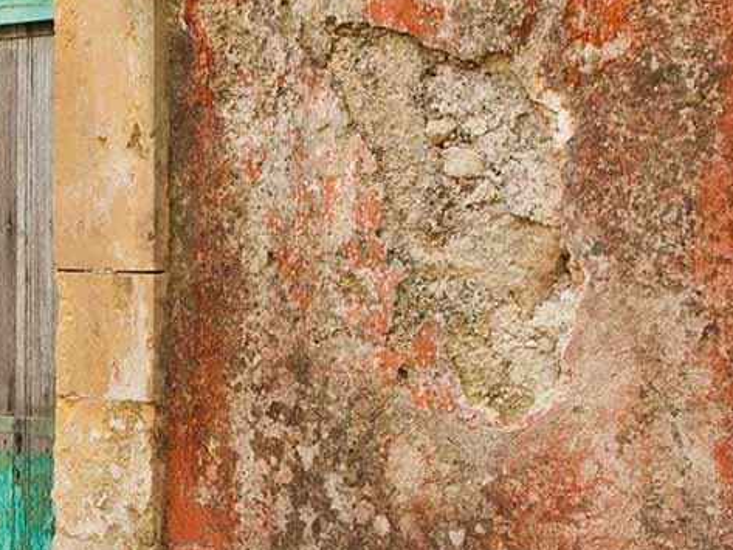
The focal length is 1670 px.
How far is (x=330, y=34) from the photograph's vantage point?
2972 mm

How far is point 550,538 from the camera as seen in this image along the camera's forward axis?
110 inches

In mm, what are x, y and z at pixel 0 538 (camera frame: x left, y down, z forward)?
(779, 566, 3532)

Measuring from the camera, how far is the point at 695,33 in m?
2.68

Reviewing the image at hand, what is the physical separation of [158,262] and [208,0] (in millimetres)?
497

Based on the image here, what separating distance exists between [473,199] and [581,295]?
243 mm

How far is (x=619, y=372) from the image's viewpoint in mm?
2750

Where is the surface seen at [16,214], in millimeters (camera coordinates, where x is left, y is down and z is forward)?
(738, -127, 3486)

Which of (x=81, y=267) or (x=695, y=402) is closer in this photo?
(x=695, y=402)

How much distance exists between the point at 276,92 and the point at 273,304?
0.38 metres

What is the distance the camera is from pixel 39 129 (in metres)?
3.45

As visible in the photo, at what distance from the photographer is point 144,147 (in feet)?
10.1

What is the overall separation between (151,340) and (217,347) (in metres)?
0.13

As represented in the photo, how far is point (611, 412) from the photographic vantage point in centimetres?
276

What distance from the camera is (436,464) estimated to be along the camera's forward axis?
2.89 m

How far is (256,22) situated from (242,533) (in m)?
0.93

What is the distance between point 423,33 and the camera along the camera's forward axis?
9.49ft

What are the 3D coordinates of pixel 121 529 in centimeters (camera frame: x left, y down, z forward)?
(46, 48, 315)

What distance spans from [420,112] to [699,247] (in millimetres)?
526

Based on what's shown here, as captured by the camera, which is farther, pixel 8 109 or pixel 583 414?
pixel 8 109

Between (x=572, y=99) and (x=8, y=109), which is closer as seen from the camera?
(x=572, y=99)
